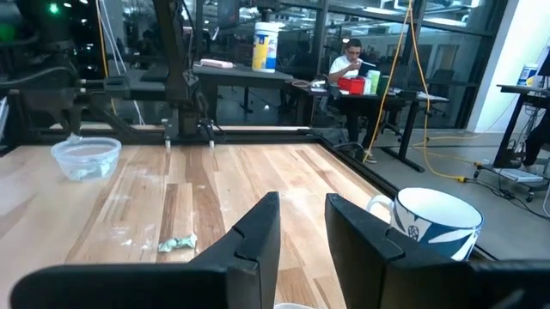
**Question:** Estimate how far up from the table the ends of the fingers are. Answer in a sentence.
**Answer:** The tips are 7.6 inches up.

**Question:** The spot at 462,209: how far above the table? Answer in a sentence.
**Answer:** Its height is 4.2 inches.

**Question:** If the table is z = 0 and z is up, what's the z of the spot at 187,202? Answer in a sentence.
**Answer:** Its height is 0.0 inches.

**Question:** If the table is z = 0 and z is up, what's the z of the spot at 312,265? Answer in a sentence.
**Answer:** It's 0.0 inches up.

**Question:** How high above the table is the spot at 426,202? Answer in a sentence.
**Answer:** Its height is 4.2 inches.

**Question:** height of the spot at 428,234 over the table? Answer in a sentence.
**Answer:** It's 3.6 inches up.

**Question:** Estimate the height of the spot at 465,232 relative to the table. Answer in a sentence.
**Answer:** It's 4.0 inches up.

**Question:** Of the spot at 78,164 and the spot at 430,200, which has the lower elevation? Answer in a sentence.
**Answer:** The spot at 78,164 is lower.

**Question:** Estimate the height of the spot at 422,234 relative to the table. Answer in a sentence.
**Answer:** Its height is 3.5 inches.

